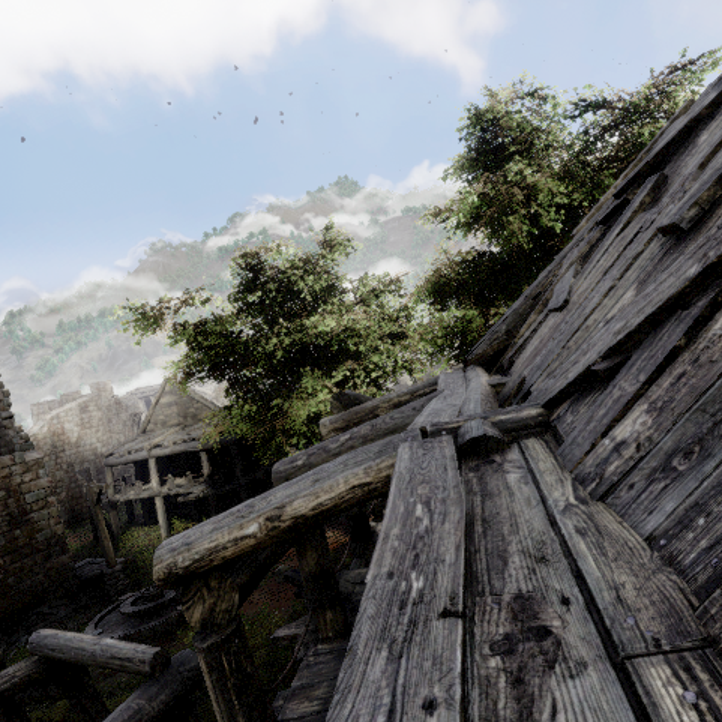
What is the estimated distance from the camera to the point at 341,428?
8302 mm

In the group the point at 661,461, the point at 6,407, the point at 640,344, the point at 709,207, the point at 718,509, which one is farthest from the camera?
the point at 6,407

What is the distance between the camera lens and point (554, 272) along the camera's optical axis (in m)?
7.24

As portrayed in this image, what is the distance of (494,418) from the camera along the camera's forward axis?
11.4ft

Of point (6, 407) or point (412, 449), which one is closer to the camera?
point (412, 449)

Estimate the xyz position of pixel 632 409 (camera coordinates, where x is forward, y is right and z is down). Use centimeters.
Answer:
(224, 134, 24)

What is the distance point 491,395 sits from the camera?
4.76 meters

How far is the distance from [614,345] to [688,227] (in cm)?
117

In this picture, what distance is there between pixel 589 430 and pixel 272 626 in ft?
42.1

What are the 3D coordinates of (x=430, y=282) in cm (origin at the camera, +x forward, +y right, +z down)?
(1397, 206, -223)

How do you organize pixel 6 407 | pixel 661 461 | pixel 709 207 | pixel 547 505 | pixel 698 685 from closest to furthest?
pixel 698 685
pixel 661 461
pixel 547 505
pixel 709 207
pixel 6 407

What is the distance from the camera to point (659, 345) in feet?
7.66

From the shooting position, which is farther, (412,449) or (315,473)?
(315,473)

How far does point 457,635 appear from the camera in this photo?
4.26ft

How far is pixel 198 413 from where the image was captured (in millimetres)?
29406

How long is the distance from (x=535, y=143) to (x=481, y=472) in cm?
1247

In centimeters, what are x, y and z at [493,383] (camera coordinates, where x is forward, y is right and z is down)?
(538, 153, 27)

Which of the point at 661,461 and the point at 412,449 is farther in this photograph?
the point at 412,449

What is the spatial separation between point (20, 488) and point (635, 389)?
24303 millimetres

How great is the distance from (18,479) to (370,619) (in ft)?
78.6

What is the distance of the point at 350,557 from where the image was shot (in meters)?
16.3

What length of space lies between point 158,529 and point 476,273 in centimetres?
2642

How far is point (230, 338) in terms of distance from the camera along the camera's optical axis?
15.2 m
